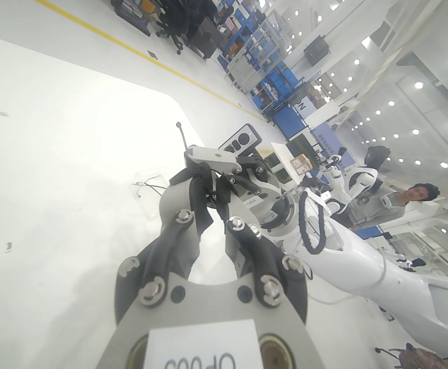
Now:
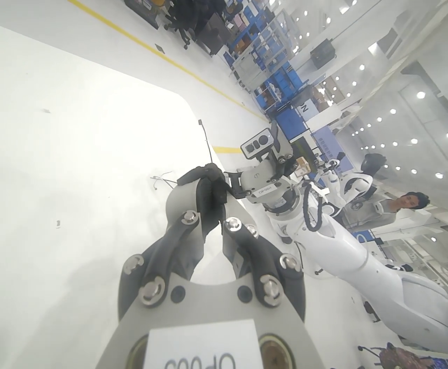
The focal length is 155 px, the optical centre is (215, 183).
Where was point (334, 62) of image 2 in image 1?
[328, 58]
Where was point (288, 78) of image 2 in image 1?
[283, 77]
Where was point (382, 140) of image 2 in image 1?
[382, 133]
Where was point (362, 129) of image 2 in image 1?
[361, 123]
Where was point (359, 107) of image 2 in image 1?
[356, 101]
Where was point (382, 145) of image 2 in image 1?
[383, 138]
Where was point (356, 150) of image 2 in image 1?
[357, 144]
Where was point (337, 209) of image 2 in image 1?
[343, 205]
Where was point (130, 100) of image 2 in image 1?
[110, 100]
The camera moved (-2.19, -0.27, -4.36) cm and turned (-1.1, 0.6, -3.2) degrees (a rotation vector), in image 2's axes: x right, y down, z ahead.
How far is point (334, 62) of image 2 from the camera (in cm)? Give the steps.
Match in image 1: (328, 58)
Lens distortion: small
Corrected for the turn = (328, 58) rotated by (1.1, -0.6, 3.2) degrees = (334, 61)
Parallax in y = 61 - 62 = -1 px, too small to triangulate
Depth by eye ~ 462.8 cm
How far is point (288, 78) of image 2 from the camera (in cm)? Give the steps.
Match in image 1: (283, 77)
Lens distortion: small
Corrected for the turn = (283, 77) rotated by (1.1, -0.6, 3.2) degrees = (288, 77)
Parallax in y = 77 - 78 = -1 px, too small to triangulate
Depth by eye ~ 502.8 cm
